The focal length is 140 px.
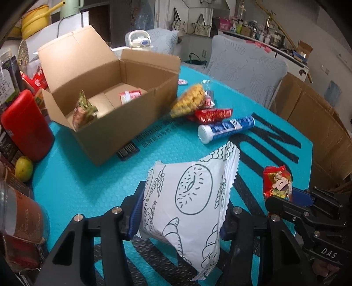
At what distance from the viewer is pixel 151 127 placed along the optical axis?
273 mm

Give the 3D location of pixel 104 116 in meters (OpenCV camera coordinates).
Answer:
(-0.096, -0.043, 0.161)

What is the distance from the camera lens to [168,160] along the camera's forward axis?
224 mm

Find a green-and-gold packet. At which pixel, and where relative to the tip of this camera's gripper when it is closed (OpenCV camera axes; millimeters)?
[84,110], offset (-167, -106, 72)

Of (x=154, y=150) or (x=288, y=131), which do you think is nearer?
(x=154, y=150)

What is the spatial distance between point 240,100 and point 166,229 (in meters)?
0.408

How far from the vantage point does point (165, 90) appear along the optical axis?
0.236 meters

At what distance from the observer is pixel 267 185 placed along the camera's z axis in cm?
11.3

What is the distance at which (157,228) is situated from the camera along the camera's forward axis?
0.241 ft

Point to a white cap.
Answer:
(206, 134)

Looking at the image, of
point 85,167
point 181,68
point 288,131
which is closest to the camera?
point 85,167

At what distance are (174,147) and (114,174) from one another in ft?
0.374

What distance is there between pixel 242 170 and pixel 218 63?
658 millimetres

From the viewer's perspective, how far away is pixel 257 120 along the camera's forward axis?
31.0cm

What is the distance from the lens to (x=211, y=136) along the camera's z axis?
0.233 metres

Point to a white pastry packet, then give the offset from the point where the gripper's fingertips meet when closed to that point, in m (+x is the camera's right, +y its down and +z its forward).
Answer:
(187, 209), offset (0.007, -0.002, -0.063)

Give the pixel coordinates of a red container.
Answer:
(26, 125)

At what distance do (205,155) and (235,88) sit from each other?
56.1 centimetres

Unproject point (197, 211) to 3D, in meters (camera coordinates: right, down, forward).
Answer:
(0.011, 0.032, 0.063)

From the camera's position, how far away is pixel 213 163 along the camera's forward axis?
0.075 meters

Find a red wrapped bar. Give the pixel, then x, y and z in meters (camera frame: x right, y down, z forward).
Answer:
[212,114], at (0.073, -0.066, 0.251)

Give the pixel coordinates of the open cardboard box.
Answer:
[106, 92]

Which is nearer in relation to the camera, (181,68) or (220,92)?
(220,92)
